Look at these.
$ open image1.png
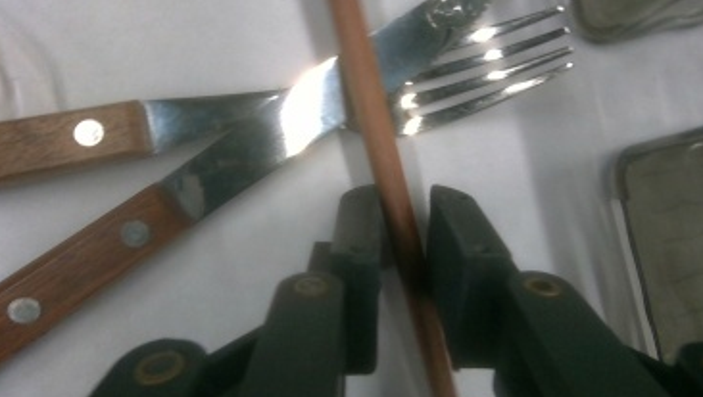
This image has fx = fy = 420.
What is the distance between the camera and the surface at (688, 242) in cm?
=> 9.7 cm from the camera.
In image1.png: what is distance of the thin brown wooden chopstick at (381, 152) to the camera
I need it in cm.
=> Estimated at 9.0 cm.
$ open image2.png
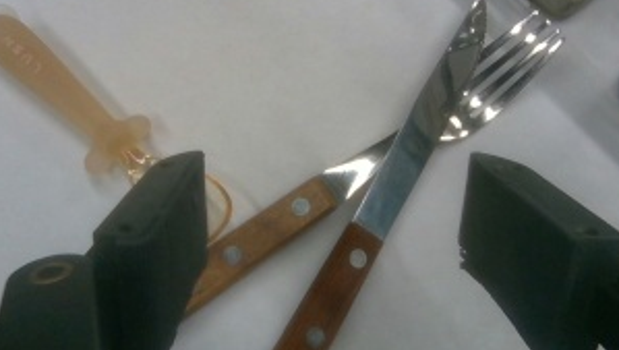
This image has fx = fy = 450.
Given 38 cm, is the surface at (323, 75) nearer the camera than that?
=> Yes
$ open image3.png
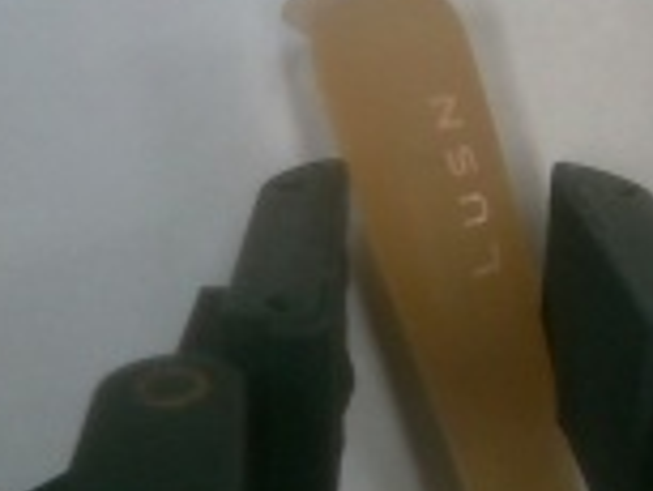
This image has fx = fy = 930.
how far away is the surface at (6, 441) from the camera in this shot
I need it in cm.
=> Roughly 11.3 cm from the viewpoint.
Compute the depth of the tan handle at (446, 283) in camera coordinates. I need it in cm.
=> Estimated at 9.0 cm.
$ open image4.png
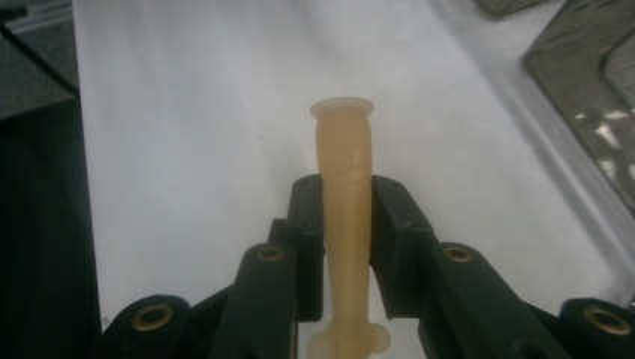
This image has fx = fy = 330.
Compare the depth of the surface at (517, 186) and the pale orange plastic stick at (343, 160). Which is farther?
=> The surface at (517, 186) is the farther one.
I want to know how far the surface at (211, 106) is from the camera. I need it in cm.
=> Around 17.4 cm.
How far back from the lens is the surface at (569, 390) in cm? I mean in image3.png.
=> Roughly 8.5 cm from the viewpoint.
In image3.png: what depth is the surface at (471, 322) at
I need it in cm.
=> It's roughly 8.9 cm from the lens.
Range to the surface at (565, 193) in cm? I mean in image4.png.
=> Around 15.7 cm.
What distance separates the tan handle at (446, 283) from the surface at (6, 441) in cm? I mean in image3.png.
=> roughly 5.7 cm
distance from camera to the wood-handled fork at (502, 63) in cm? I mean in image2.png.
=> Somewhere near 17.7 cm.
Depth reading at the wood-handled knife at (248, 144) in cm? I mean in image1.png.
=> Around 10.1 cm.
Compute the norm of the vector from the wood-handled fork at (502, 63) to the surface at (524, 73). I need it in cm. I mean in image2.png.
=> Looks like 0.9 cm.
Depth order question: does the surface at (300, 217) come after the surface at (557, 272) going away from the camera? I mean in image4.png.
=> No
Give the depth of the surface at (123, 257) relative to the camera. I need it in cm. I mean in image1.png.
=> Depth: 9.4 cm.
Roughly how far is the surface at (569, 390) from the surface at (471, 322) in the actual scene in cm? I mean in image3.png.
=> They're about 1.1 cm apart.
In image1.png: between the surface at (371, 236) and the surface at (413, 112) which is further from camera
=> The farther one is the surface at (413, 112).
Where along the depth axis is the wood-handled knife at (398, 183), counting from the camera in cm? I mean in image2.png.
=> The camera is 15.7 cm from the wood-handled knife at (398, 183).
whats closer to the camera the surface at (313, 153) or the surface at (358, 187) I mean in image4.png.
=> The surface at (358, 187) is nearer.
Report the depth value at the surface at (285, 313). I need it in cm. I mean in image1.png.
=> 6.1 cm or so.
